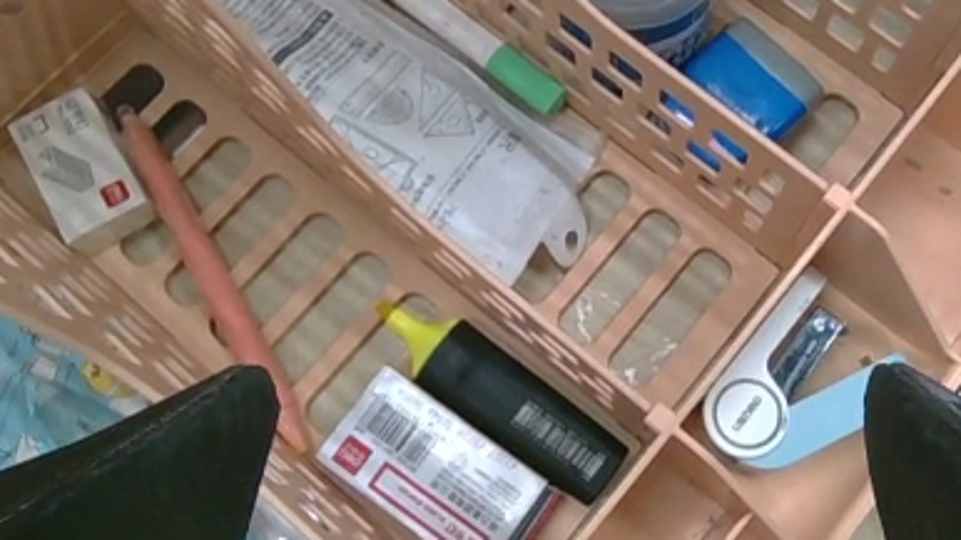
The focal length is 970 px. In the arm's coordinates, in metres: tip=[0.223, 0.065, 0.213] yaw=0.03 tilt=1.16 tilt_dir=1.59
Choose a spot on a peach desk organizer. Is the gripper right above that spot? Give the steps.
Peach desk organizer: at (924, 192)
Going straight down, the gripper lands at: (579, 477)
Gap right in the picture ≈ 0.129 m
Gap up in the picture ≈ 0.104 m
Picture right, in the arm's axes = (cos(yaw), sin(yaw)) = (cos(0.03), sin(0.03)) = (1.000, 0.030)
Picture up, in the arm's axes = (-sin(yaw), cos(yaw)) = (-0.030, 1.000)
Move = gap right * picture right + gap up * picture up = 0.129 * (1.000, 0.030) + 0.104 * (-0.030, 1.000) = (0.126, 0.108) m
Goal = tip + move = (0.223, 0.065) + (0.126, 0.108) = (0.349, 0.173) m
Distance to move = sqrt(0.126^2 + 0.108^2) = 0.166 m
Lined up (within 0.02 m)? 0.166 >= 0.02, so no
